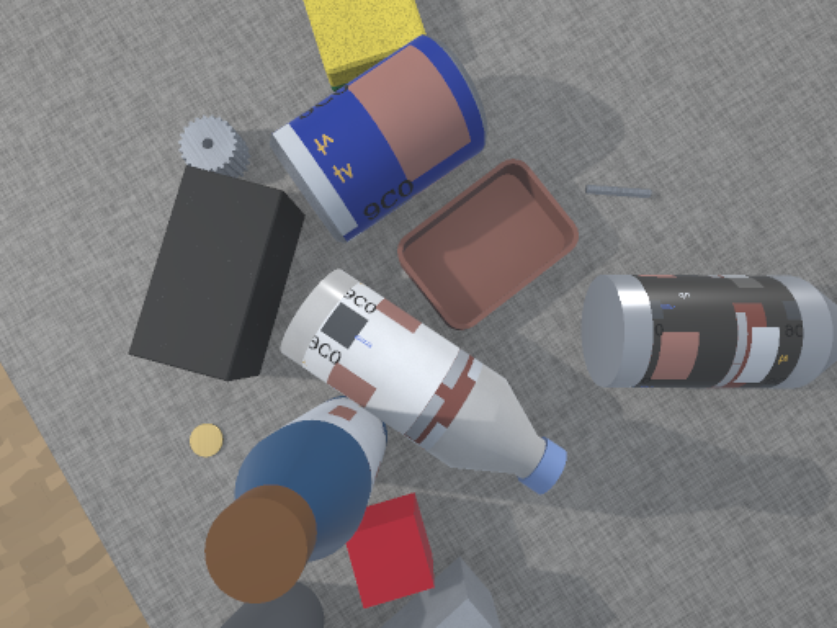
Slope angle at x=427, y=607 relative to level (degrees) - 90 deg
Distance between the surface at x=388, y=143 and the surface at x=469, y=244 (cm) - 9.3 cm
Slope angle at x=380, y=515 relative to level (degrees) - 90 deg
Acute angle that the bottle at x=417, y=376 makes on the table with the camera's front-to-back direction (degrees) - 54 deg
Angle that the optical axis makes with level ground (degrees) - 86 deg
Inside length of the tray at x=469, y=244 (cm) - 9.5 cm
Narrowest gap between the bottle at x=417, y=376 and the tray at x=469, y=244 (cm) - 1.0 cm
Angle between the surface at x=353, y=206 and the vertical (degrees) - 35 deg
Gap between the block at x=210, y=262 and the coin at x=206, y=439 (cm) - 3.8 cm
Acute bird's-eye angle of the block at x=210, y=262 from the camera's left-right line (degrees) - 75 deg
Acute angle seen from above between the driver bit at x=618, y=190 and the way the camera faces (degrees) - 83 deg
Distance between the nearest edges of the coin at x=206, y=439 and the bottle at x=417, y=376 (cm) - 7.4 cm
